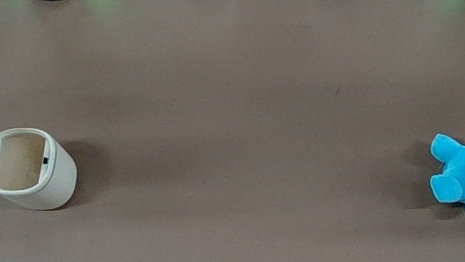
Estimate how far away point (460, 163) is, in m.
1.05
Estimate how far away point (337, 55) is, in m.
1.23
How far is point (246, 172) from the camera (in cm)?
113.0
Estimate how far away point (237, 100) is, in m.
1.19
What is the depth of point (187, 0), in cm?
129.1
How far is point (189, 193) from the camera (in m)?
1.12
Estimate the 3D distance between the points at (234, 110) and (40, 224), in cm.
46.4
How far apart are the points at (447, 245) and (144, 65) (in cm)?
75.5
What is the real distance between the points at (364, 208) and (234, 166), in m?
0.28
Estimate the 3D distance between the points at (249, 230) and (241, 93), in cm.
30.7
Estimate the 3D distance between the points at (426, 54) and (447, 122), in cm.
17.0
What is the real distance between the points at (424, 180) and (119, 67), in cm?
71.4
